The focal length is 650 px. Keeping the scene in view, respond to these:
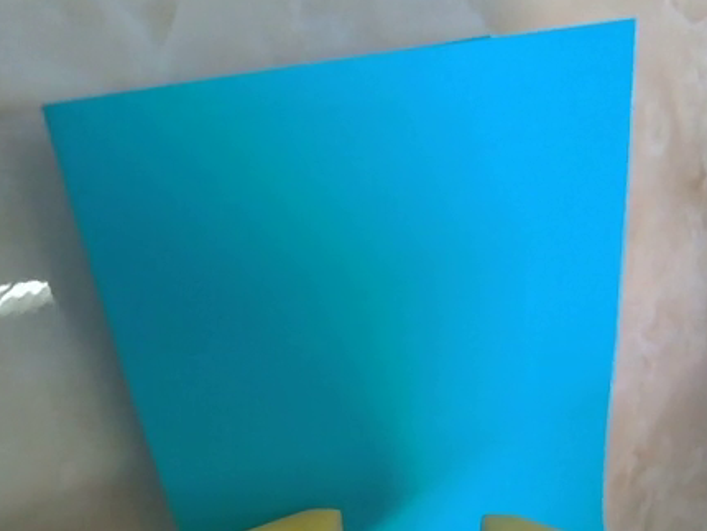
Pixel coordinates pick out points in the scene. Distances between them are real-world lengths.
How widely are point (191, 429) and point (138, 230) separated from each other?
0.029 metres

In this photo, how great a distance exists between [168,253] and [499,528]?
0.186 feet

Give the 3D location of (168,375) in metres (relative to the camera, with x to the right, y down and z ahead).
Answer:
(-0.025, 0.015, 0.091)

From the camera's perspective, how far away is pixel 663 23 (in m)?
0.172

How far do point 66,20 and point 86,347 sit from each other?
0.136 feet

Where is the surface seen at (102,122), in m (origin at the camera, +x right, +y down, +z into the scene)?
(-0.031, -0.018, 0.084)

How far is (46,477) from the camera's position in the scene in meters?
0.085

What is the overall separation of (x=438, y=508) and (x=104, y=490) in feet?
0.199

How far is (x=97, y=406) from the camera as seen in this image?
8.8 centimetres

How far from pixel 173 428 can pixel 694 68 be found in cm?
17.4

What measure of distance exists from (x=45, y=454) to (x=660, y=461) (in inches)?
6.43

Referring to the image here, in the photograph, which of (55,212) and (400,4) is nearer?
(55,212)

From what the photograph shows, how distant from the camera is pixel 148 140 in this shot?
3.41 inches

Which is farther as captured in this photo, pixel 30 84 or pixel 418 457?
pixel 418 457

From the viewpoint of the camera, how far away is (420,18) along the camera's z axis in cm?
12.0

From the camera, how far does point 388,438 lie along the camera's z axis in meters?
0.112

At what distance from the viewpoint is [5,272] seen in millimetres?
82

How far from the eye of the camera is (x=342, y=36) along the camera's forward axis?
11.0 cm

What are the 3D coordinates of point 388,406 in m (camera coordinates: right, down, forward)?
(0.006, 0.025, 0.111)

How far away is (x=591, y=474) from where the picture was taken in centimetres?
14.8

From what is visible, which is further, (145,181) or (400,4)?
(400,4)
